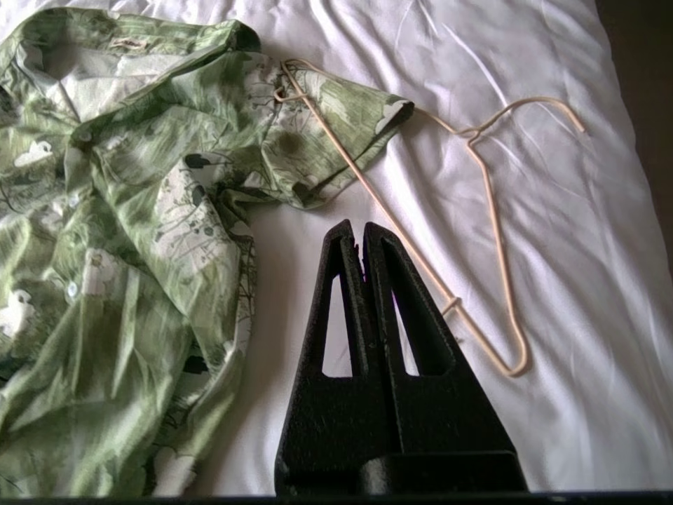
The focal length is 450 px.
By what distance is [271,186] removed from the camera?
1.364ft

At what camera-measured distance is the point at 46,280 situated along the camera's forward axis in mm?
389

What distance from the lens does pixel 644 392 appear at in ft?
1.050

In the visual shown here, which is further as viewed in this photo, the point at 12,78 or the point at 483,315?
the point at 12,78

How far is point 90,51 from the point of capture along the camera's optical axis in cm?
57.3

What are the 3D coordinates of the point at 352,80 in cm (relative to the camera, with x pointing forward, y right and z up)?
(49.2, 1.7, 18.8)

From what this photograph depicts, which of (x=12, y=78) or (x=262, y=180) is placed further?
(x=12, y=78)

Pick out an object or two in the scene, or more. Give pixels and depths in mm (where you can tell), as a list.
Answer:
- shirt (87,232): 378 mm
- hanger (498,232)

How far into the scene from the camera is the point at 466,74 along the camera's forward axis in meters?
0.479

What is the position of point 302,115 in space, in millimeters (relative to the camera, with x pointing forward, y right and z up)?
(479, -36, 146)

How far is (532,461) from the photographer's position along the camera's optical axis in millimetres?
300

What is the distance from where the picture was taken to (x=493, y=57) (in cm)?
48.7

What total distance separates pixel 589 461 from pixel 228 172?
0.356m

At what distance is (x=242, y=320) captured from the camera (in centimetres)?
34.0

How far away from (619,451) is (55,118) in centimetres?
63.8

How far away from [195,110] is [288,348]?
0.290 metres

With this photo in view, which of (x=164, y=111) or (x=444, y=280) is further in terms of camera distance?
(x=164, y=111)
